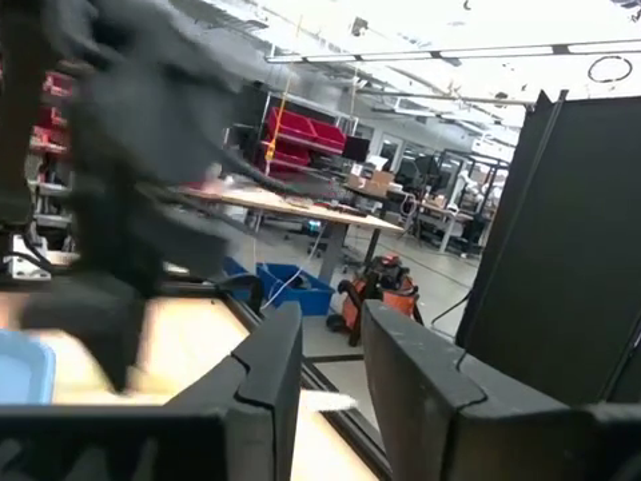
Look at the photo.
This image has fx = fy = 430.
[INFO] farther item, pixel (52,340) vs pixel (168,139): Pixel (52,340).
[INFO] camera distance pixel (297,258) minus pixel (640,147): 2.22 meters.
[INFO] camera range to pixel (522,315): 2.22 meters.
[INFO] pixel (278,299) depth from viewpoint: 2.90 meters.
[INFO] distance from pixel (297,258) to pixel (194,324): 3.33 meters.
[INFO] camera depth of pixel (194,324): 0.65 meters.
